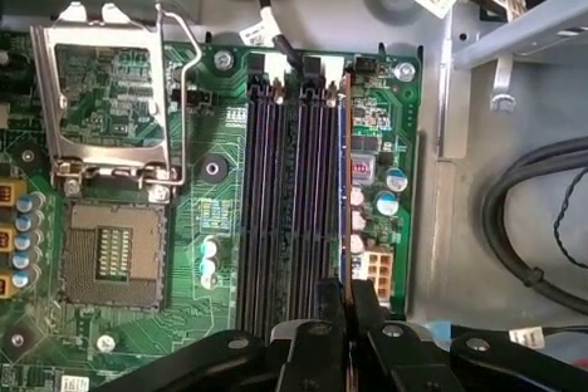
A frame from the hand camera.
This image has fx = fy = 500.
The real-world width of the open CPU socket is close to 4.0 cm.
